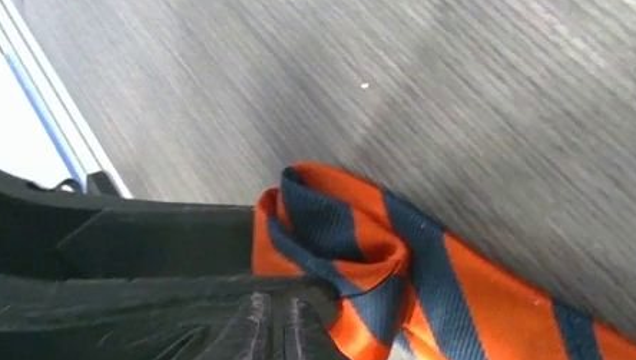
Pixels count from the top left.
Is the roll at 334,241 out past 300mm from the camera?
No
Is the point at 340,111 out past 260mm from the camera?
No
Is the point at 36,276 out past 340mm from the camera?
No
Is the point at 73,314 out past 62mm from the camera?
Yes
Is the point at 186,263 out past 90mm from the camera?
Yes
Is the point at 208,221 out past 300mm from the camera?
No
